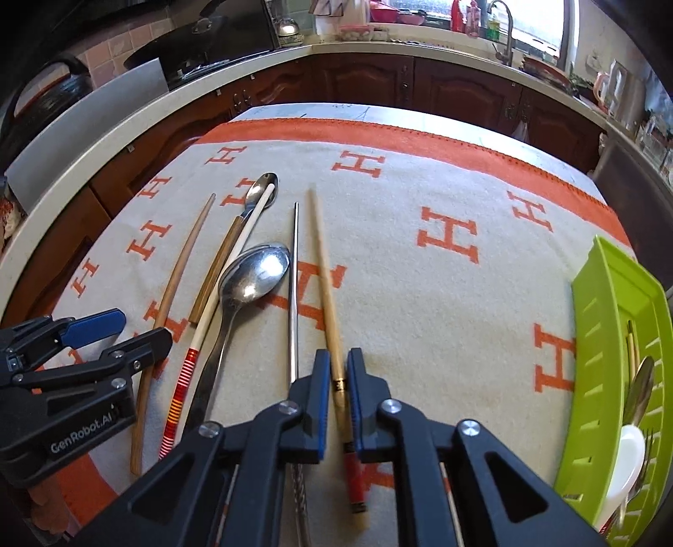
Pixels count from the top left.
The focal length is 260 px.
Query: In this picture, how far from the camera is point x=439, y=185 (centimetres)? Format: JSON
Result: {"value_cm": 20.3}
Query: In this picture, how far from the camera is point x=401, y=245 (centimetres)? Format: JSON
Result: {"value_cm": 16.6}
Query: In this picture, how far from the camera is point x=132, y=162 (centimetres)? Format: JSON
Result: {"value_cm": 28.2}
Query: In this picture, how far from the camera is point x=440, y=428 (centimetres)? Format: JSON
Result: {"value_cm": 7.2}
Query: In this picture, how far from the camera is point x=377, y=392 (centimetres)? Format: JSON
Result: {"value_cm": 9.2}
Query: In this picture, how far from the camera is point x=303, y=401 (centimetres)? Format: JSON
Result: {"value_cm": 8.7}
